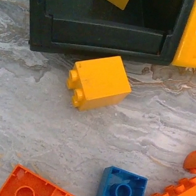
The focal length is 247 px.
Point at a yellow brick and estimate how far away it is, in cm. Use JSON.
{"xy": [99, 82], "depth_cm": 19.0}
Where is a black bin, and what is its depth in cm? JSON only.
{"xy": [104, 27], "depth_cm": 18.8}
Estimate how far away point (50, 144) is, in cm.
19.9
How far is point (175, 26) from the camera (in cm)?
19.8
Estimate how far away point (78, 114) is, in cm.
21.2
